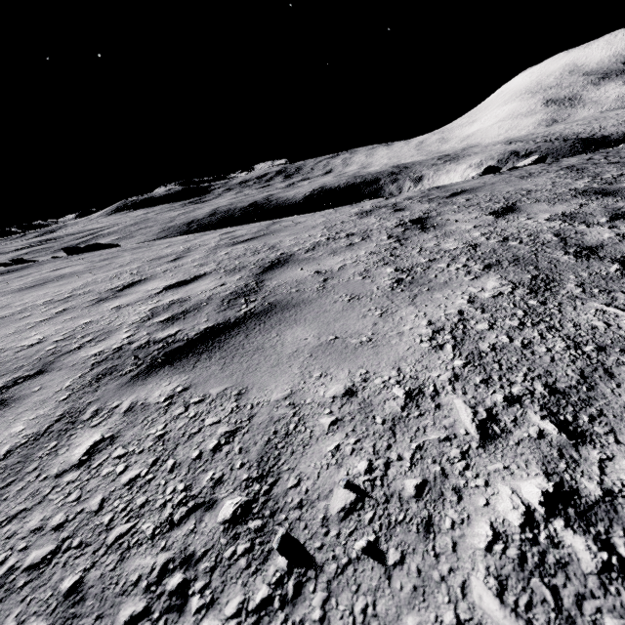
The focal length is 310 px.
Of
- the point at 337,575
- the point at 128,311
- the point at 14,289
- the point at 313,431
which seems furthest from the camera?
the point at 14,289

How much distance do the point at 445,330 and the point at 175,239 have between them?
405 inches

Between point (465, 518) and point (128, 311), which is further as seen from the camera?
point (128, 311)

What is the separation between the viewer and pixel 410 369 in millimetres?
1448

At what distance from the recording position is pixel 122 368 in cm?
203

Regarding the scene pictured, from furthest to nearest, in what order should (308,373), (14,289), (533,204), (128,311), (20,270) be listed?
(20,270)
(14,289)
(533,204)
(128,311)
(308,373)

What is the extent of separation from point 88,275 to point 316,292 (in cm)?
526

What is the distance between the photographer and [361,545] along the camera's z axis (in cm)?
81

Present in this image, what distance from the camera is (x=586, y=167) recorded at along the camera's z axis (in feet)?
19.5

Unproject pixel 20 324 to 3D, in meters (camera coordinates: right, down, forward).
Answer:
(-3.32, 0.14, 3.56)

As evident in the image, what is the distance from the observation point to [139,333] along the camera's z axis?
255 cm

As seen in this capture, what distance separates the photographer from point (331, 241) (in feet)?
14.2

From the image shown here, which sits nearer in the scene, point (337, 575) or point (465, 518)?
point (337, 575)

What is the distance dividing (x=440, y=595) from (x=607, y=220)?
3438 mm

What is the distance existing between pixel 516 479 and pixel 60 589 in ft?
4.36

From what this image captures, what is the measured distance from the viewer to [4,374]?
233 cm

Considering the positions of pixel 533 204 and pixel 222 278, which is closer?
pixel 222 278

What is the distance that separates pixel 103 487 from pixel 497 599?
1.29m

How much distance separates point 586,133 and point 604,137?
10288mm

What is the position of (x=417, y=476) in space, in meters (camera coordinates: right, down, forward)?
(0.33, 0.51, 0.97)

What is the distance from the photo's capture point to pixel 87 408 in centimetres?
168

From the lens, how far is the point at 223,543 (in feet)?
2.96

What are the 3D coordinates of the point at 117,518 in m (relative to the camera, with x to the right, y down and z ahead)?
(-0.65, 0.69, 1.04)
